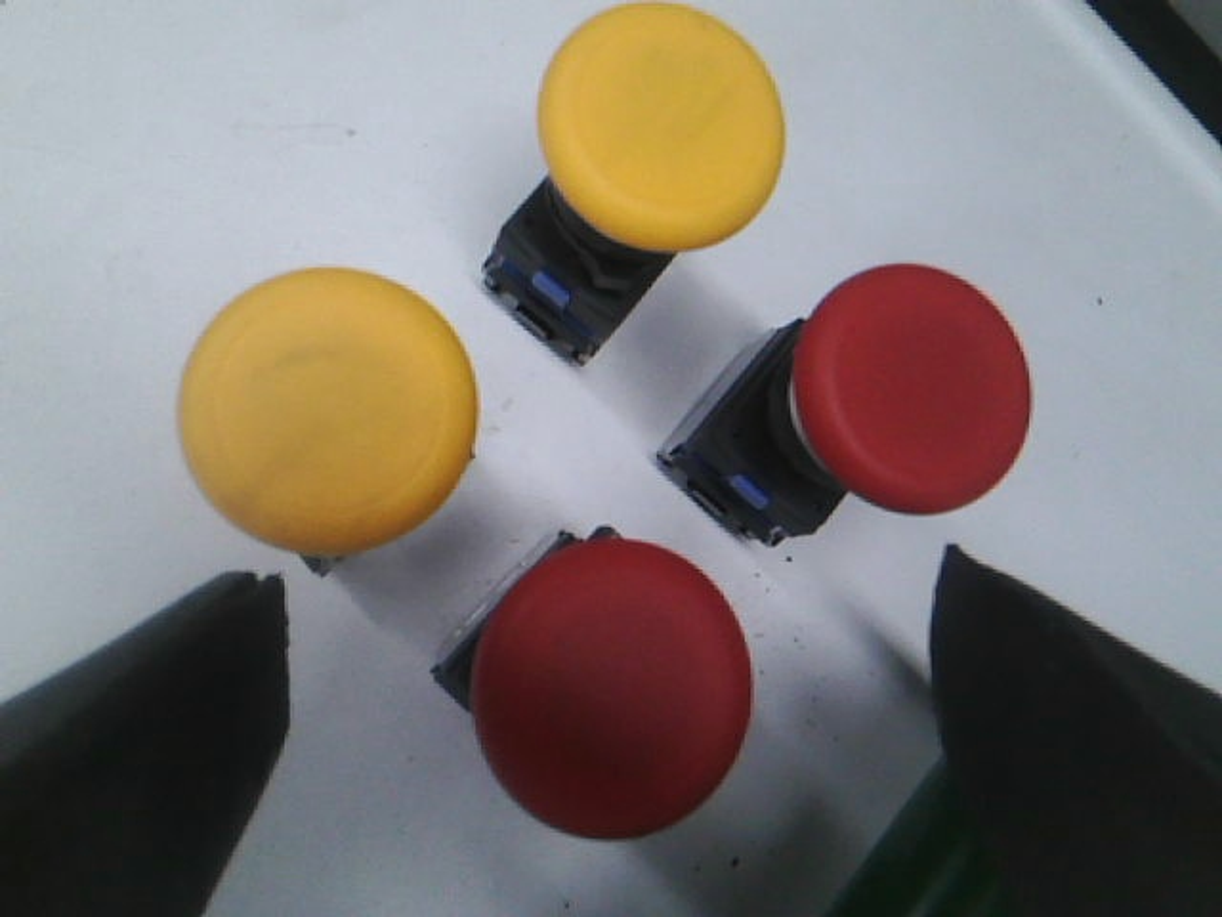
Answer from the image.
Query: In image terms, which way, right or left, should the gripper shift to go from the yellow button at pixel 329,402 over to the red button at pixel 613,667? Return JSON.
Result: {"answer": "right"}
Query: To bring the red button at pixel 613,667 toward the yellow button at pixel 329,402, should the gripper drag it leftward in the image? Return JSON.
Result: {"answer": "yes"}
